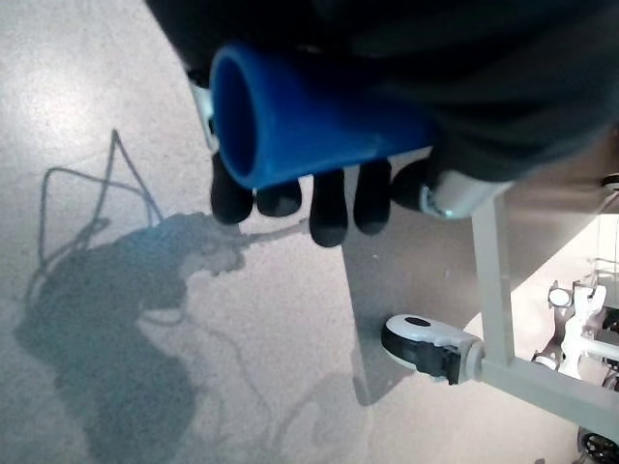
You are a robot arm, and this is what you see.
what is distance between point x=292, y=115 and point x=387, y=368
I need it in cm.

About 59 centimeters.

In the actual world, point x=297, y=288 is how far from point x=172, y=301? I need it in cm.

About 17 centimeters.

Which one is more distant from the lens: point x=292, y=115 or point x=297, y=288?

Point x=297, y=288.

the camera and point x=199, y=108 more than 6 centimeters apart?

Yes.

Is point x=306, y=83 nearer the camera than point x=387, y=368 is?

Yes.

How much is the distance from point x=199, y=108 to point x=427, y=14? I need it in cm.

About 8 centimeters.

